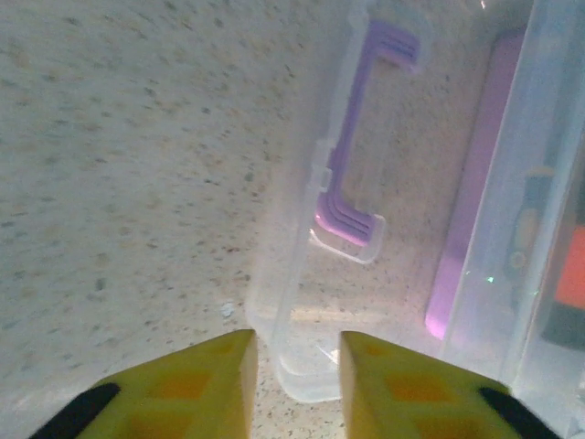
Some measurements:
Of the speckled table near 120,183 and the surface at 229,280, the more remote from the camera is the surface at 229,280.
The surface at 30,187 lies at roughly 13.6 centimeters from the camera.
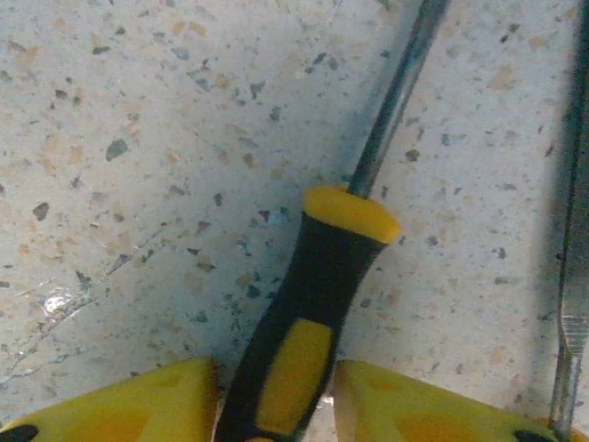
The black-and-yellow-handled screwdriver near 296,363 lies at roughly 7.9 centimeters from the camera.
